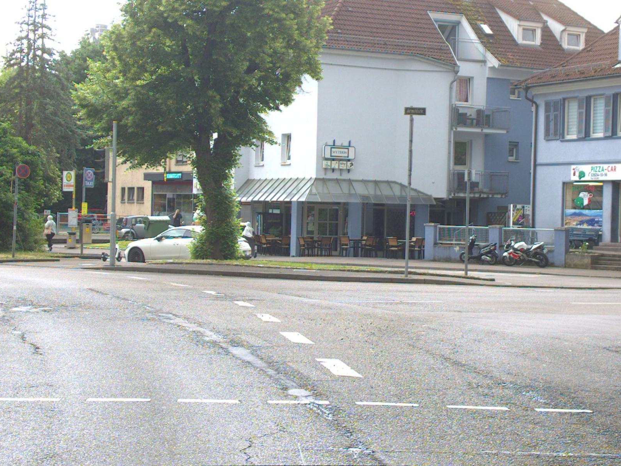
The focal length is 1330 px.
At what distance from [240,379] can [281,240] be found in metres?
48.4

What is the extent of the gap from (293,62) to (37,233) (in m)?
14.9

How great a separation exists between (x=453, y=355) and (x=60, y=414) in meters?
6.15

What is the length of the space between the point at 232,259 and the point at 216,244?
634mm

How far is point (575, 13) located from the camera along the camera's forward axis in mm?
64710

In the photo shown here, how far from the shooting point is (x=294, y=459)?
8.19 m

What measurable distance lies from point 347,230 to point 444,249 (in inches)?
508

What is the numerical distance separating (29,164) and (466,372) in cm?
2919

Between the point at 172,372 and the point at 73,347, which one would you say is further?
the point at 73,347

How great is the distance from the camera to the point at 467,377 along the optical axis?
12.9 m

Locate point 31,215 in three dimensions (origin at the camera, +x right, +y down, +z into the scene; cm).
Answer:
(-930, -57, 4419)

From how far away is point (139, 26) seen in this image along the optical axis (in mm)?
38583

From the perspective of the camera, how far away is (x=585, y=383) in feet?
41.7

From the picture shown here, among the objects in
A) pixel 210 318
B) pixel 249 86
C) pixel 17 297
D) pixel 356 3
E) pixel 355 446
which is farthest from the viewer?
pixel 356 3

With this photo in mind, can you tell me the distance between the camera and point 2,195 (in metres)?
43.3

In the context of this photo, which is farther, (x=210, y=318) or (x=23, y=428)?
(x=210, y=318)

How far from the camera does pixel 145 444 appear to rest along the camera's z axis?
862 cm

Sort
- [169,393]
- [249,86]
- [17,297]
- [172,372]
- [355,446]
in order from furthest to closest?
[249,86]
[17,297]
[172,372]
[169,393]
[355,446]

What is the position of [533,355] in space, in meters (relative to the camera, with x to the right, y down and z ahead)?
(2.52, 1.38, 15.10)

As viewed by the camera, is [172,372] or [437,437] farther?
[172,372]

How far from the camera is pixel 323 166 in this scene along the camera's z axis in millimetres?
56858

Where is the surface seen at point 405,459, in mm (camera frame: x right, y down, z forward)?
(580, 1383, 8178)

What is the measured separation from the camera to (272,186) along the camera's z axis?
60246 mm
